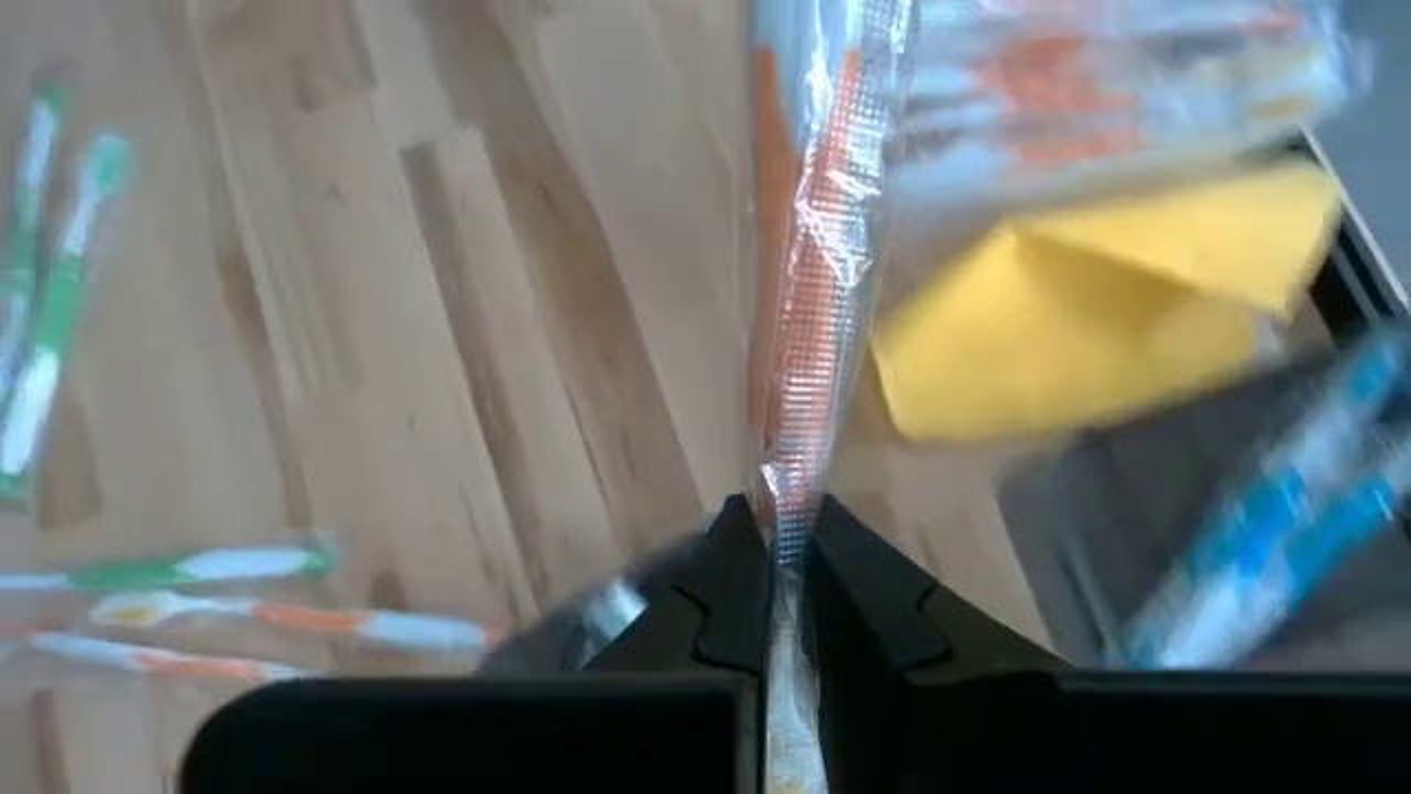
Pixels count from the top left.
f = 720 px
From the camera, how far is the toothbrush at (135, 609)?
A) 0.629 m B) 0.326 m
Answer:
B
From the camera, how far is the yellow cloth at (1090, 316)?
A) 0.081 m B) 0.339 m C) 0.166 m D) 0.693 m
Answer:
B
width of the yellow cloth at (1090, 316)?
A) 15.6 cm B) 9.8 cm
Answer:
B
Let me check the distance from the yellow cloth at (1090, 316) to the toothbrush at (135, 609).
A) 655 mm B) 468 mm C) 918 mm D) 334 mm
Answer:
B
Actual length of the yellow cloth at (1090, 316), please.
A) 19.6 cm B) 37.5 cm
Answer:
A
